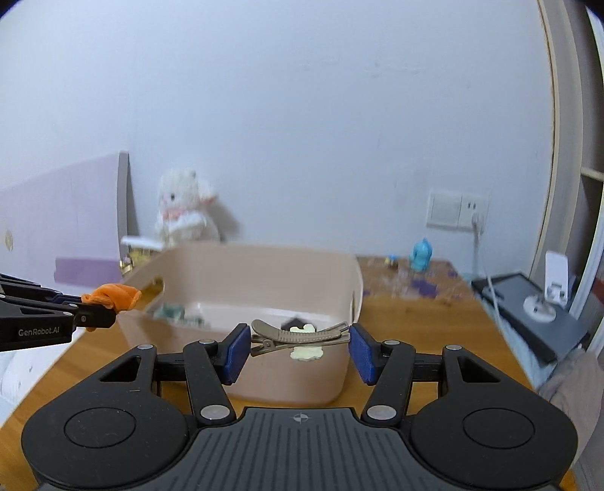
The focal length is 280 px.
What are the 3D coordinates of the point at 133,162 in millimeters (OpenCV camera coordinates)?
(-459, -284, 638)

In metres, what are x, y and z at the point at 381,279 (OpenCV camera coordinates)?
(0.167, 0.029, 0.577)

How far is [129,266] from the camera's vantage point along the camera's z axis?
0.52m

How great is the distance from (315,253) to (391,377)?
344mm

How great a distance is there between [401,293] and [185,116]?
2.095 feet

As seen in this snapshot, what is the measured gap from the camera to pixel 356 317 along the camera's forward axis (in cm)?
25.9

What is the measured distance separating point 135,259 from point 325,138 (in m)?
0.49

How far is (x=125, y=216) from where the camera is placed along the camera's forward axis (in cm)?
66.2

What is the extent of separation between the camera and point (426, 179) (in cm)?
60.0

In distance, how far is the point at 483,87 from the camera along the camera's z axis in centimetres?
47.6

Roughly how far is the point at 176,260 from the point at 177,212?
7.49 inches

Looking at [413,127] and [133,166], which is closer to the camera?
[413,127]

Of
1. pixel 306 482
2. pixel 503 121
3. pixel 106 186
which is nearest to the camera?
pixel 306 482

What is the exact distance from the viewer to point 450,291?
0.53 m

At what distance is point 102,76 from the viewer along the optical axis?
0.52 m

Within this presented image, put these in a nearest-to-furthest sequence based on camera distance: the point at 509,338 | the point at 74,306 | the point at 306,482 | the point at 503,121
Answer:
the point at 306,482, the point at 74,306, the point at 509,338, the point at 503,121

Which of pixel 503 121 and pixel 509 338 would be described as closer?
pixel 509 338

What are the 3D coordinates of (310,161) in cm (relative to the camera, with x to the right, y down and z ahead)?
(2.1, -23.7, 61.2)

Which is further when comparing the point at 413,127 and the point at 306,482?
the point at 413,127

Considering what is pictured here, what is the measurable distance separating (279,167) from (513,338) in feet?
2.12

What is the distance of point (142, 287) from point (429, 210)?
62.2cm

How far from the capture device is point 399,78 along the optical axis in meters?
0.51

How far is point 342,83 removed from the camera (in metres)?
0.53
